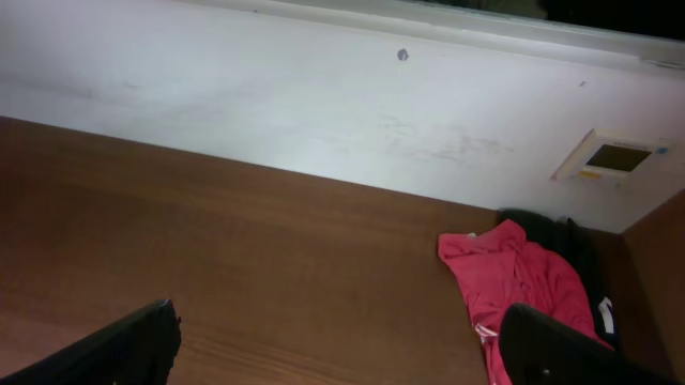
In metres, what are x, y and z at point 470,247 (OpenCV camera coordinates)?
(0.267, 0.115, 0.707)

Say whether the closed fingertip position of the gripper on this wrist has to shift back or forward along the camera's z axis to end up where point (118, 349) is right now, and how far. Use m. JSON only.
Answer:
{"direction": "back", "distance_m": 0.025}

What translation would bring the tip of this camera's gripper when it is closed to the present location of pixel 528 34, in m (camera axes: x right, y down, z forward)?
(0.270, -0.258, 0.397)

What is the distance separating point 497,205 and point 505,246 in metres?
0.106

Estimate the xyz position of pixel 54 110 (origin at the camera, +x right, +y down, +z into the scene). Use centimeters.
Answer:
(-68.0, -19.2, 81.9)

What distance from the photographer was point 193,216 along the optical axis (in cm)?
72.8

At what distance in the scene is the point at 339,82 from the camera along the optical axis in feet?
1.998

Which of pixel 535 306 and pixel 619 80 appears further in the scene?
pixel 535 306

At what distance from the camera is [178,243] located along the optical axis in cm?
68.7

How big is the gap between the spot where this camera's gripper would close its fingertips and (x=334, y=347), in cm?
54.6

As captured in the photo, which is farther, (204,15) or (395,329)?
(395,329)

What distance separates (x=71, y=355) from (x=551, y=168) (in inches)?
30.03

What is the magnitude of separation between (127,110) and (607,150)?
0.962 meters

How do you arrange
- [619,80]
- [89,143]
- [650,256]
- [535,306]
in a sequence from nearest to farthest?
[619,80] < [535,306] < [650,256] < [89,143]

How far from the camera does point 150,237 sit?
69.1cm

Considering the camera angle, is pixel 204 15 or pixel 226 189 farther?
pixel 226 189

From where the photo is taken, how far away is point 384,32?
1.724 feet

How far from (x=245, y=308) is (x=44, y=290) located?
1.181 ft

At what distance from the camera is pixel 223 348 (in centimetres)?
57.5

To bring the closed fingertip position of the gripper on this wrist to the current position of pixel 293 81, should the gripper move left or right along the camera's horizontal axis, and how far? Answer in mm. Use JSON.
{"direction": "left", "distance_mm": 82}

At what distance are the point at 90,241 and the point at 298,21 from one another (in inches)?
22.67

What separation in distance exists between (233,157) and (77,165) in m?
0.353

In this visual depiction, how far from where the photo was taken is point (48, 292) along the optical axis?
0.611 metres

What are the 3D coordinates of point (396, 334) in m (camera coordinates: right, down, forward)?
(0.100, 0.252, 0.609)

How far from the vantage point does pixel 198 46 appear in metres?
0.605

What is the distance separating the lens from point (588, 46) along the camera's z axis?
19.07 inches

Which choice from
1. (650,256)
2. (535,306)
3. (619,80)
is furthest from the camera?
(650,256)
